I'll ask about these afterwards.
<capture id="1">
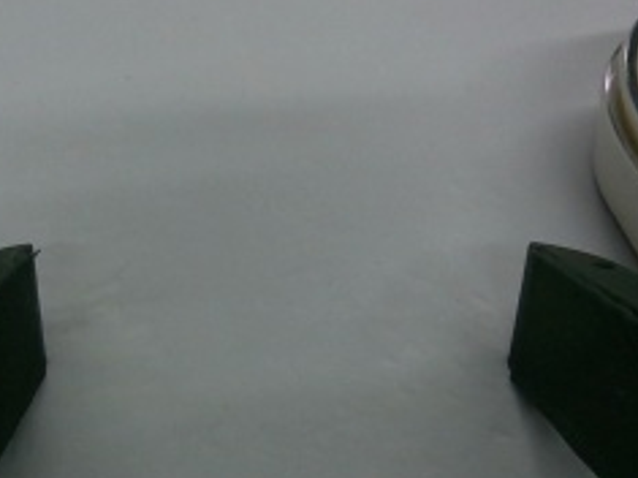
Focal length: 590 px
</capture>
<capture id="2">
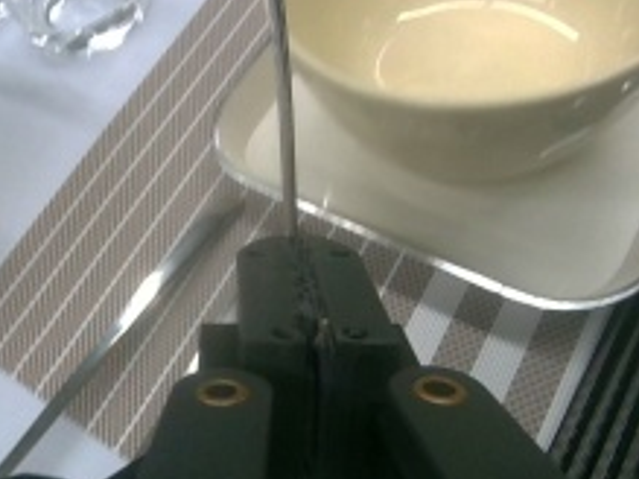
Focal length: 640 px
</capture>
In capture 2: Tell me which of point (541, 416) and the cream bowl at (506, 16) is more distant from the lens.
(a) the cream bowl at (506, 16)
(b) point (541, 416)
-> a
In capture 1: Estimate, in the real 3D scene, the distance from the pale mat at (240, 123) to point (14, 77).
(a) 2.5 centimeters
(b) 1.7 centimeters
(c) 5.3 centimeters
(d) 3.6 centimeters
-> c
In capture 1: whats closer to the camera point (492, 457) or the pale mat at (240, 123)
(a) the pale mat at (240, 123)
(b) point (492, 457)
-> b
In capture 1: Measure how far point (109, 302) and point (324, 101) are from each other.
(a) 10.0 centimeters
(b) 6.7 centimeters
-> b
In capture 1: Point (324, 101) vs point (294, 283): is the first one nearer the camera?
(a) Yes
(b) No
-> b
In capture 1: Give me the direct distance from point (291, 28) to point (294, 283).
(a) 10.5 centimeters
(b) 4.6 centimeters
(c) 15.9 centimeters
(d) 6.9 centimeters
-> d
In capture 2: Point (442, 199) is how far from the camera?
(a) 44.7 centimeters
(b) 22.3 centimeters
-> b
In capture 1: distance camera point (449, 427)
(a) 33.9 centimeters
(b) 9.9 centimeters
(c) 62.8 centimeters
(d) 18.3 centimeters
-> b
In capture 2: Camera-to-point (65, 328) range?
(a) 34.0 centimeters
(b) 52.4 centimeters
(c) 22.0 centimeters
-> c
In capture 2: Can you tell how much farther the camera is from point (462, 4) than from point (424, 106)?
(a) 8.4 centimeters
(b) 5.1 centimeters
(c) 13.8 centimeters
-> a
